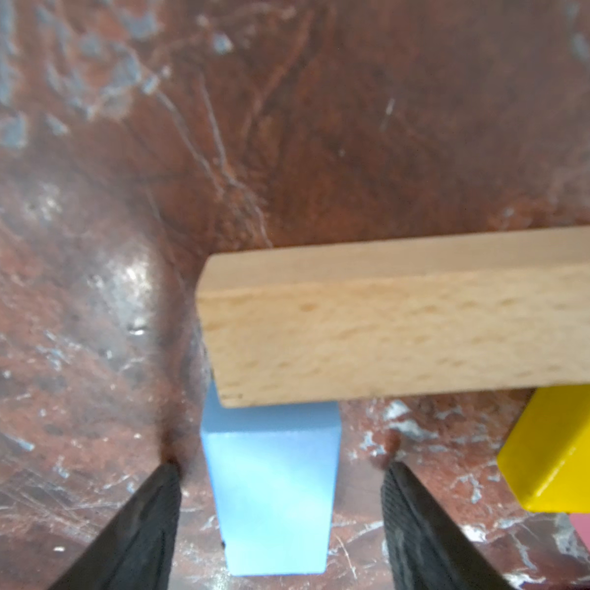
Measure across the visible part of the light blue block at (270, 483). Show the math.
Real size ~ 2.8 cm
Edges: (210, 477), (334, 491)
Apparent size = sqrt((334 - 210)**2 + (491 - 477)**2) = 125 px
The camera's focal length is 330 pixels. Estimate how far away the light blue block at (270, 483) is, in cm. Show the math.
Depth = focal length * real size / apparent size = 330 * 2.8 / 125 = 7.4 cm
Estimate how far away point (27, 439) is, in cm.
8.9
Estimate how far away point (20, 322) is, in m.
0.070
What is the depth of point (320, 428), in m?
0.067
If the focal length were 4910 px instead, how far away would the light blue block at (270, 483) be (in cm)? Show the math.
Depth = focal length * real size / apparent size = 4910 * 2.8 / 125 = 110.0 cm
